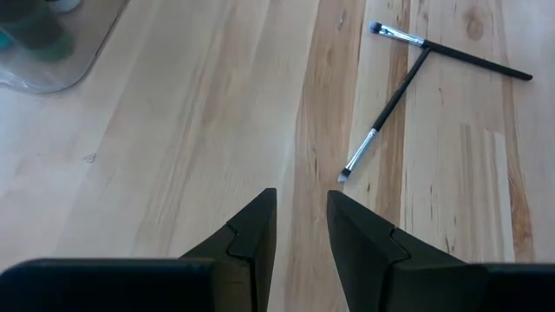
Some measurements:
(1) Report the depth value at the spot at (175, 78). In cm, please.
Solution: Roughly 22.0 cm from the viewpoint.
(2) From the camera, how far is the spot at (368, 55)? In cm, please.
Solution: Somewhere near 24.6 cm.
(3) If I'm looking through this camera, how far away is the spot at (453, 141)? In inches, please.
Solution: It's 8.9 in away.
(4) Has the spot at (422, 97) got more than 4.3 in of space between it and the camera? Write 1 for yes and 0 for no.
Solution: 1
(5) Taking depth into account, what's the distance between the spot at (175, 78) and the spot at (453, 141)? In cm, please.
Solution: I'd say 22.9 cm.
